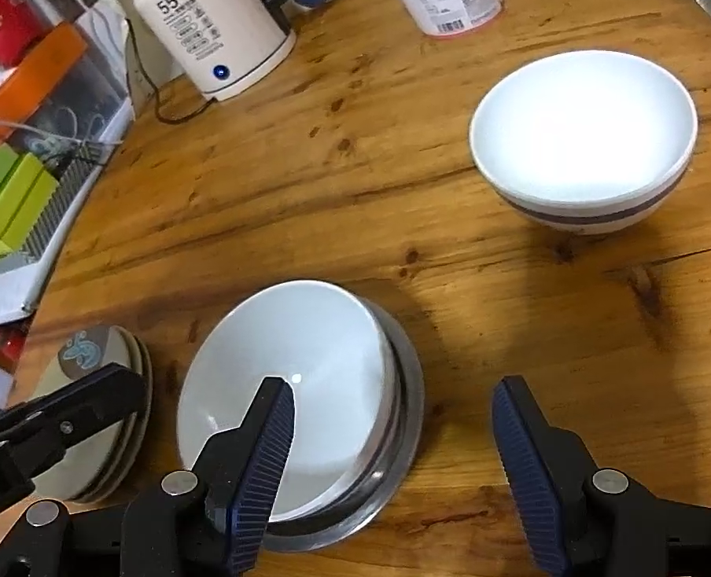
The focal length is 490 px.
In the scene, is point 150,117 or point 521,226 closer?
point 521,226

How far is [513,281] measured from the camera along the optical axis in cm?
24.4

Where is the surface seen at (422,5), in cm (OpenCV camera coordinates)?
(5.7, -25.1, 37.5)

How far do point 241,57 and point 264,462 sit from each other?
53.2 cm

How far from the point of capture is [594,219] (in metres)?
0.183

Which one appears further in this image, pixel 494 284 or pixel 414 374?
pixel 494 284

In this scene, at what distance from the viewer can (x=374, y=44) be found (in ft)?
1.492

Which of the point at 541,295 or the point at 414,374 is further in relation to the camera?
the point at 541,295

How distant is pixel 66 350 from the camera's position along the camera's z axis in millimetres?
369

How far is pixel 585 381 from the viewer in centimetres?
19.9

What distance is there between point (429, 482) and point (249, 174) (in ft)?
1.034

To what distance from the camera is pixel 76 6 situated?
2.280 ft

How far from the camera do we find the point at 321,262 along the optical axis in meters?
0.319

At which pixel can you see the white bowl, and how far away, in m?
[335,384], 0.229 m

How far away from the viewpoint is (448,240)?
278 mm

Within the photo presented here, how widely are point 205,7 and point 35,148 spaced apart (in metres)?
0.448

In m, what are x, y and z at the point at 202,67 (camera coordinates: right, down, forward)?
(-0.188, -0.263, 0.519)

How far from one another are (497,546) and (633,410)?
0.083m
